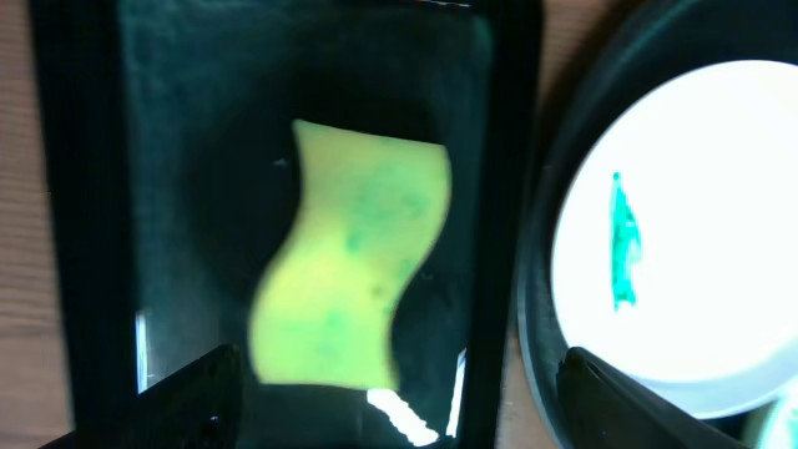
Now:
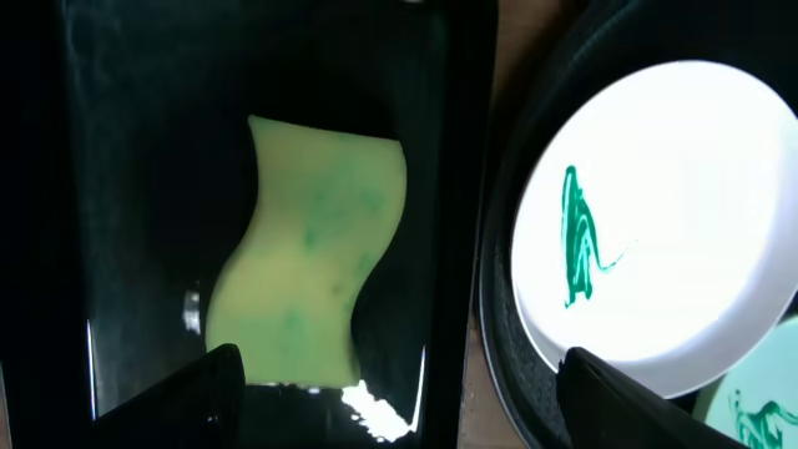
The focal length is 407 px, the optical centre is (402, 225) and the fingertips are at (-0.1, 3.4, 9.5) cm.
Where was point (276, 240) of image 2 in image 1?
[318, 240]
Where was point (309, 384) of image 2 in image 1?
[347, 385]
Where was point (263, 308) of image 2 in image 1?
[304, 309]
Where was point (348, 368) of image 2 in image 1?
[387, 370]
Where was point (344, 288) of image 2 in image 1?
[385, 291]
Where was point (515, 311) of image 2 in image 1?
[555, 318]
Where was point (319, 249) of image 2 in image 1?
[361, 250]
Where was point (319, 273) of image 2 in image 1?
[360, 275]
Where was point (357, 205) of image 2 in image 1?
[399, 207]
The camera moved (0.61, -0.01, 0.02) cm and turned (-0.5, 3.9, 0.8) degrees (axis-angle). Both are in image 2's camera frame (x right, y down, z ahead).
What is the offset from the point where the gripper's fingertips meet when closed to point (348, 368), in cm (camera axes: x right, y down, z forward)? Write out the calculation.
In image 1: (387, 370)
Lens distortion: small, but there's too little parallax to triangulate reliably
Depth: about 18.8 cm
Right of the camera = (x - centre x) * depth / focal length = (348 - 402) * 18.8 / 407 = -2.5 cm
Down from the camera = (y - centre y) * depth / focal length = (368 - 225) * 18.8 / 407 = 6.6 cm
From the fingertips = (right, down, depth) - fingertips = (-2.5, 6.6, 18.8) - (-0.1, 3.4, 9.5) = (-2.4, 3.2, 9.3) cm
Between the fingers? no
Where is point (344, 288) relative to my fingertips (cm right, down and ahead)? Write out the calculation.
In image 1: (385, 291)
Lens distortion: small
Without the rotation = (385, 291) rotated by (0.5, -3.9, -0.8) degrees = (358, 288)
Disparity in x = 358 - 344 = 14 px
Pixels from centre = 358 - 402 = -44 px
Depth = (focal length * move right - pixels from centre * move ahead) / disparity = (407 * 0.61 - (-44) * 0.02) / 14 = (248.27 - (-0.88)) / 14 = 249.15 / 14 = 17.8 cm
Right of the camera = (x - centre x) * depth / focal length = (344 - 402) * 17.8 / 407 = -2.5 cm
Down from the camera = (y - centre y) * depth / focal length = (288 - 225) * 17.8 / 407 = 2.8 cm
From the fingertips = (right, down, depth) - fingertips = (-2.5, 2.8, 17.8) - (-0.1, 3.4, 9.5) = (-2.4, -0.6, 8.3) cm
Between the fingers? no
